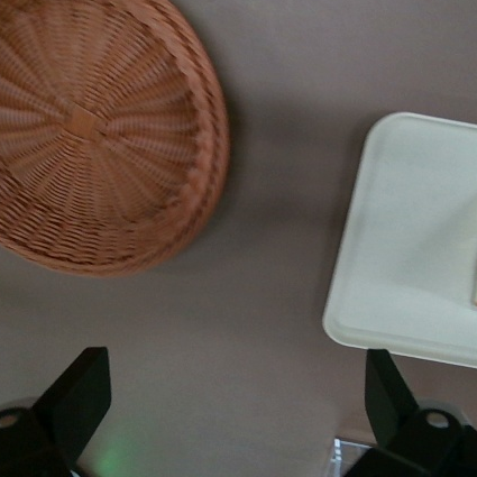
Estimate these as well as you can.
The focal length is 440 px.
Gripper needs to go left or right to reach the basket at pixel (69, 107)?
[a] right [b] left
[b]
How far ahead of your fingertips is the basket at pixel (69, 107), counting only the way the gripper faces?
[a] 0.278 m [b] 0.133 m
[a]
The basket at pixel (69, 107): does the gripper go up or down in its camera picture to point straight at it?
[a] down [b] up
[b]
